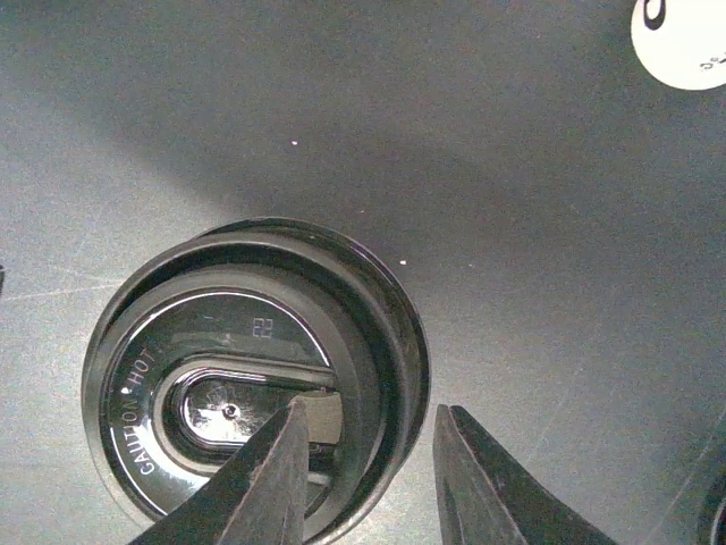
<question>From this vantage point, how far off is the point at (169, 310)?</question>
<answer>Maybe 10.6cm.</answer>
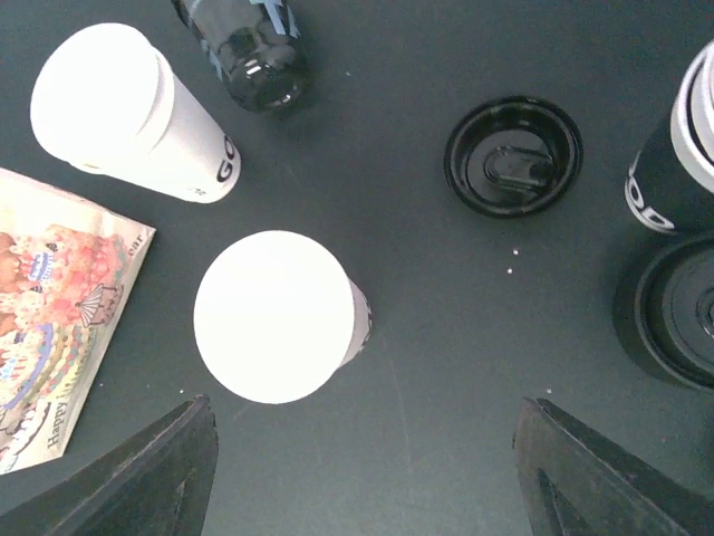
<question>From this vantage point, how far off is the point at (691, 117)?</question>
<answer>Maybe 19.2cm.</answer>
